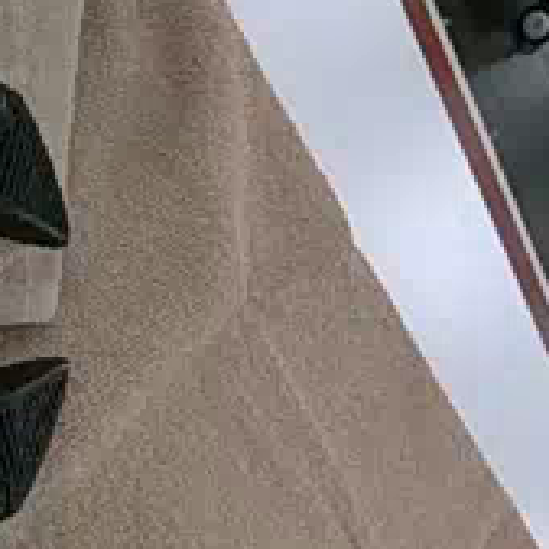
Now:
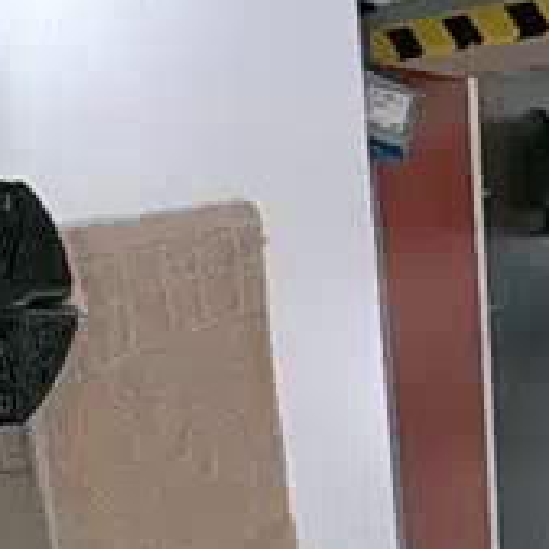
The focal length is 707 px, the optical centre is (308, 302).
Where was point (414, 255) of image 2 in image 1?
hidden
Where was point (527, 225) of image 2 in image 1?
[499, 48]
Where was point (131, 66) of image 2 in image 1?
out of view
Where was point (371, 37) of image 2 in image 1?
out of view
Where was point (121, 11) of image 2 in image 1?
out of view
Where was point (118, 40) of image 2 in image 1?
out of view
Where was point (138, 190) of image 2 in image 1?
out of view
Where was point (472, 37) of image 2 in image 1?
out of view
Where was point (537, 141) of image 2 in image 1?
out of view
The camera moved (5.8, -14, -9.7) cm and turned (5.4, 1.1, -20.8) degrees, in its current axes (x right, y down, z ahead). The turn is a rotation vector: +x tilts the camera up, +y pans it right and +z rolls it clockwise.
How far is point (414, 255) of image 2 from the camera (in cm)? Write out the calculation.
Same point in image 1: hidden, so can't triangulate
Estimated depth ≈ 253.4 cm
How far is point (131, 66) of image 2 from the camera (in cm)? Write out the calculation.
Same point in image 1: out of view, so can't triangulate
Estimated depth ≈ 39.8 cm
